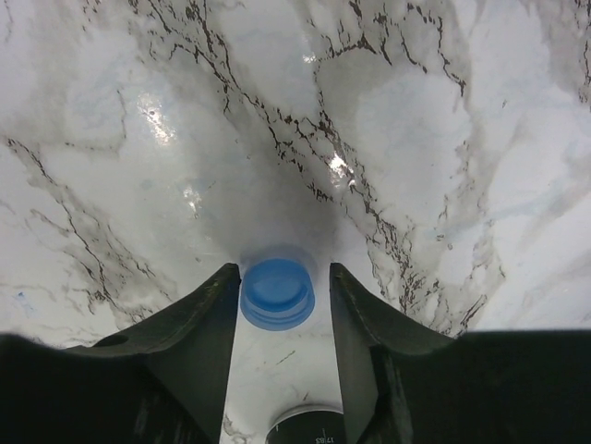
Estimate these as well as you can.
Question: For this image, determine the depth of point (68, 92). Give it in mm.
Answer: Roughly 119 mm from the viewpoint.

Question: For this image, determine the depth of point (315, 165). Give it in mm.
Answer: Roughly 140 mm from the viewpoint.

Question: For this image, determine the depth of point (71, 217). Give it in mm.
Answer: Roughly 141 mm from the viewpoint.

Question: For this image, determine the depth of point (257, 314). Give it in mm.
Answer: Roughly 169 mm from the viewpoint.

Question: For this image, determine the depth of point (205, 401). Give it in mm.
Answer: Roughly 98 mm from the viewpoint.

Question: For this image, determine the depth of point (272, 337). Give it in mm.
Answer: Roughly 184 mm from the viewpoint.

